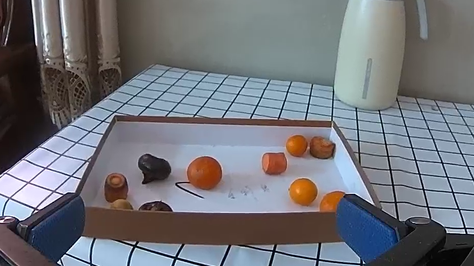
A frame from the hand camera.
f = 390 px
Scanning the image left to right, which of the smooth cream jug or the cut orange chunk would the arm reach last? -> the smooth cream jug
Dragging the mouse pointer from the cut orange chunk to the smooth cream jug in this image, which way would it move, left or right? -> right
